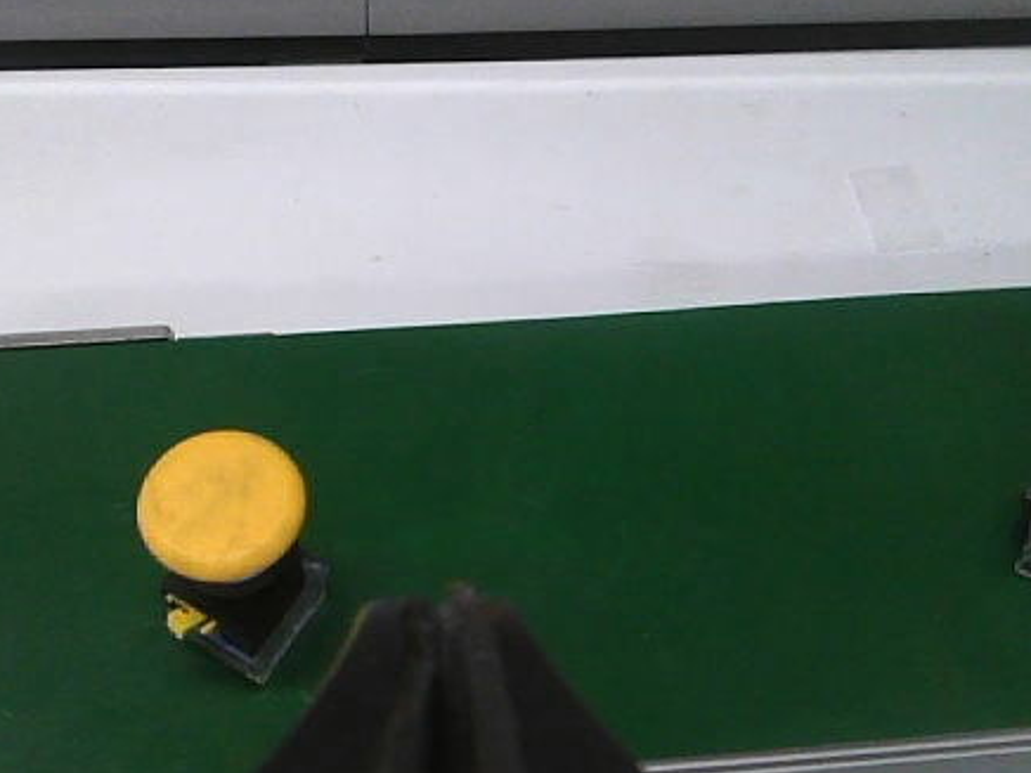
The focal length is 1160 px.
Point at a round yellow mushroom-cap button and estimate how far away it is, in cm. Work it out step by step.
Pixel: (225, 497)
Opposite edges: (138, 507), (306, 507)
Size in pixels = 306 - 138 = 168 px
True size ≈ 4.1 cm
Distance from the camera = focal length · true size / size in pixels = 1160 · 4.1 / 168 = 28.3 cm
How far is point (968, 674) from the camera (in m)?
0.322
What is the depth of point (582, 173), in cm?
50.9
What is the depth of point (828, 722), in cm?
31.4
